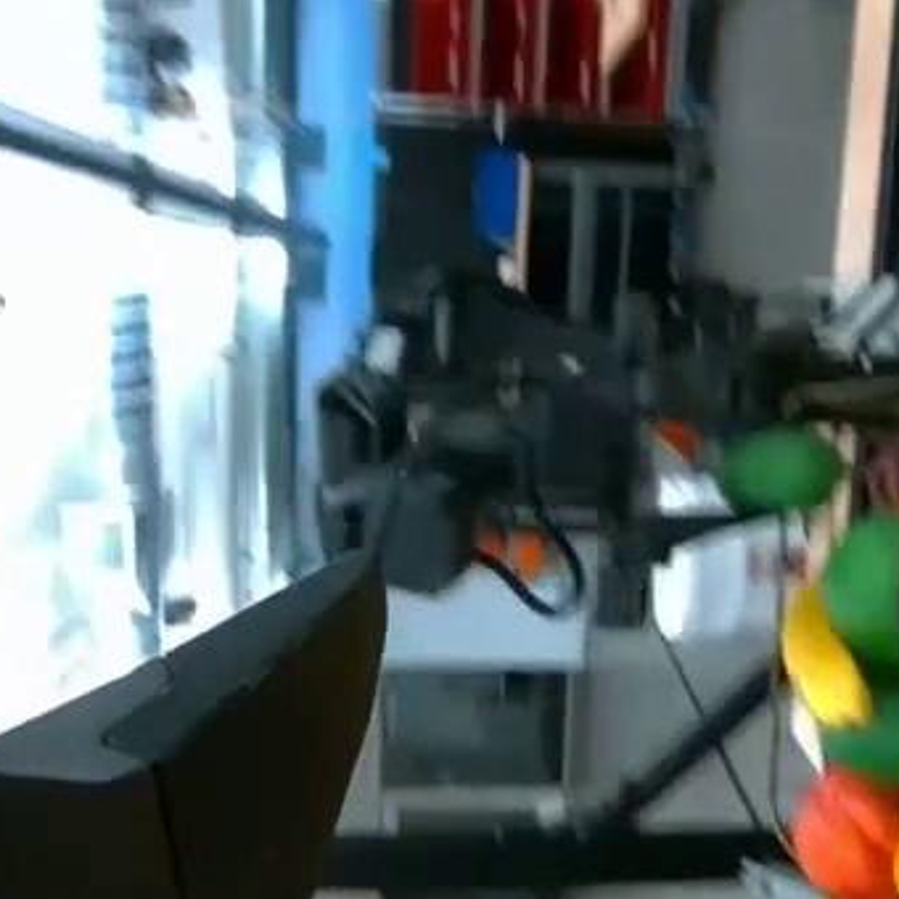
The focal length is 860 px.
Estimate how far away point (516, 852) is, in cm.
62.8
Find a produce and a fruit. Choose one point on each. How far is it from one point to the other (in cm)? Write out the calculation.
Produce: at (781, 466), depth ~ 48.3 cm
Fruit: at (823, 670), depth ~ 39.9 cm
Offset in the image plane ~ 9.2 cm
Depth offset = 48.3 - 39.9 = 8.4 cm
Total distance = sqrt(offset in the image plane**2 + depth offset**2) = sqrt(9.2**2 + 8.4**2) = 12.5 cm
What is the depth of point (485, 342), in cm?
70.0
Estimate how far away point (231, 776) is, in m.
0.067
